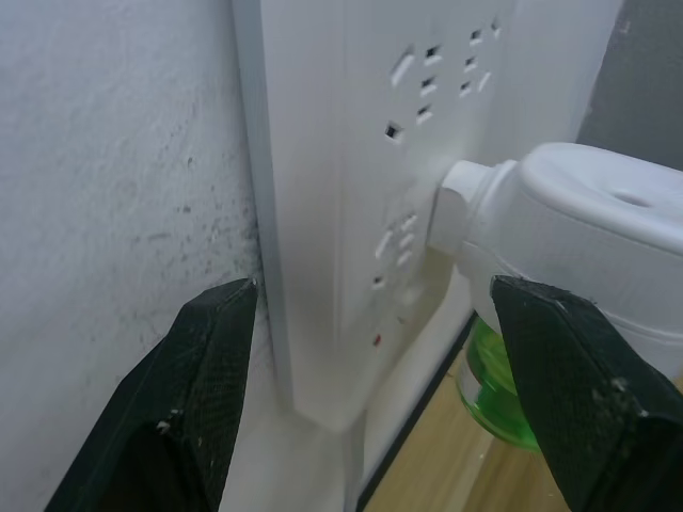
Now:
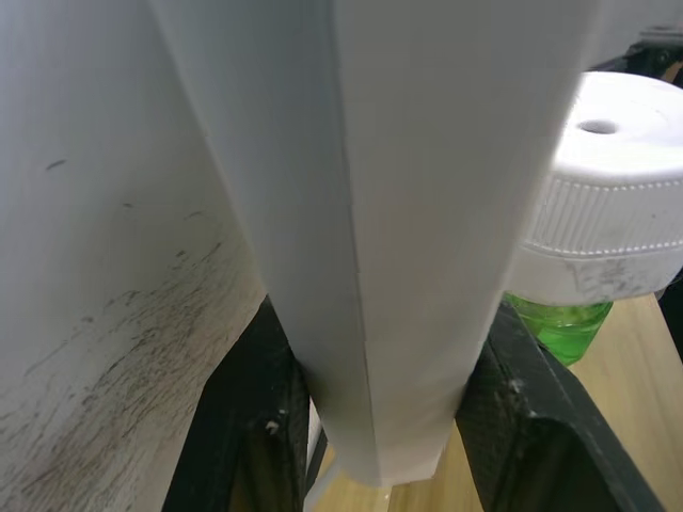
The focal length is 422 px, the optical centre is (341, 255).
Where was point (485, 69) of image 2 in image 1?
out of view
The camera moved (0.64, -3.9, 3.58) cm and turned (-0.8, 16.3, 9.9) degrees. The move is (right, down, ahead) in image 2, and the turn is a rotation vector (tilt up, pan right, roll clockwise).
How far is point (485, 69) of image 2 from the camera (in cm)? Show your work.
Same point in image 1: out of view, so can't triangulate
Depth by eye ≈ 4.0 cm
